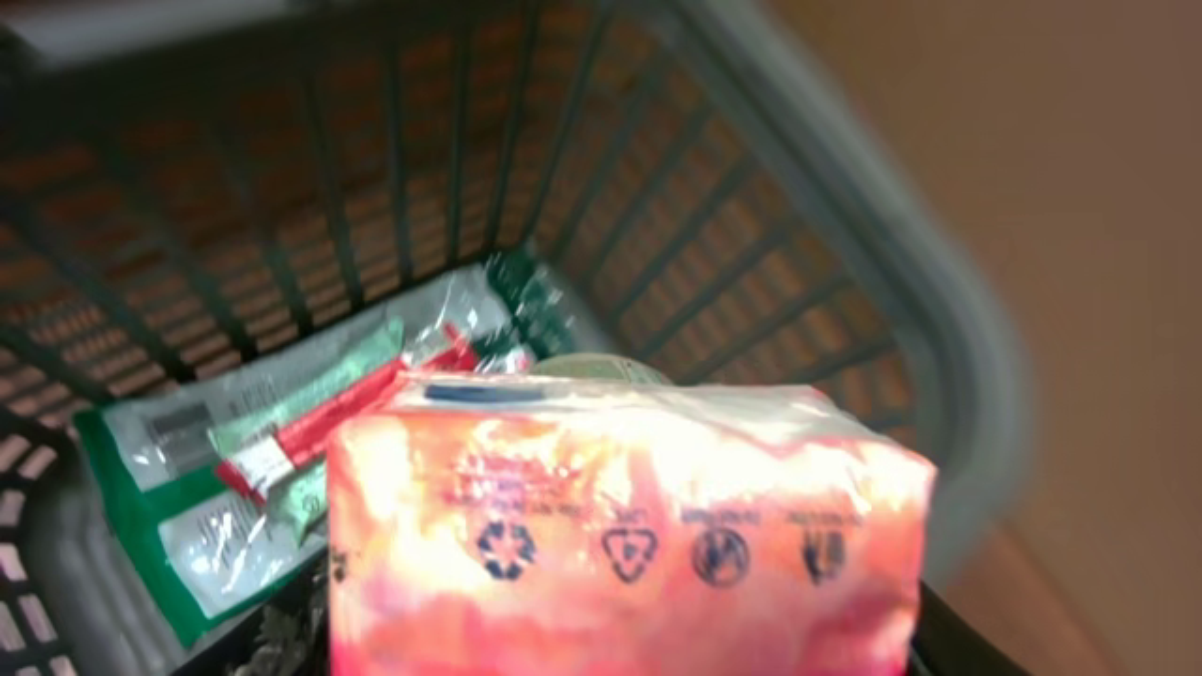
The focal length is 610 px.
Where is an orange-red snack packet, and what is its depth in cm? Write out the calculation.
Pixel: (594, 528)
Endpoints: (331, 525), (923, 525)
Apparent span = 923 − 331 = 592 px
Physical span ≈ 6.2 cm
Distance = focal length × physical span / apparent span = 610 × 6.2 / 592 = 6.4 cm
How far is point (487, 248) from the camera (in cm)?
44.5
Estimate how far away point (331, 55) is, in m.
0.232
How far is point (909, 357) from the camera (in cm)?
26.2
